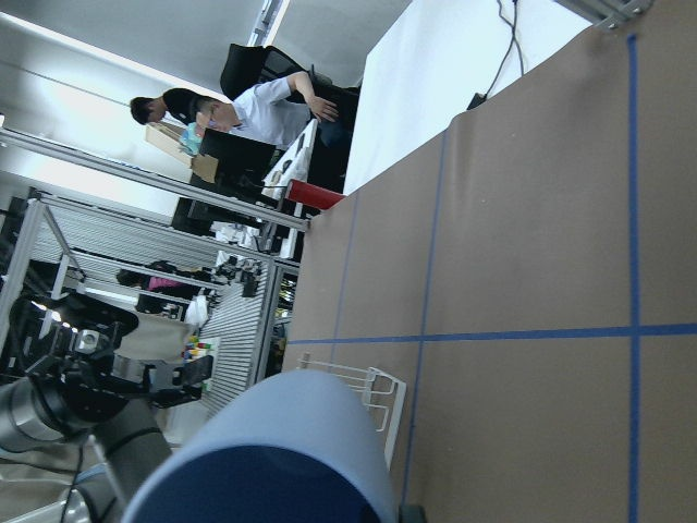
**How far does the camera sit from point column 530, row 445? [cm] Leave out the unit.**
58.3

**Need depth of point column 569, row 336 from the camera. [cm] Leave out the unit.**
57.1

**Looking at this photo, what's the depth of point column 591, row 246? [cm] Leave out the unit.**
57.2

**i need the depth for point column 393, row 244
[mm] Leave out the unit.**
1043

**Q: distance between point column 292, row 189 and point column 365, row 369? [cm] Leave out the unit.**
65.6

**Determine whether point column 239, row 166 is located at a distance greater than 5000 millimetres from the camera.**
Nope

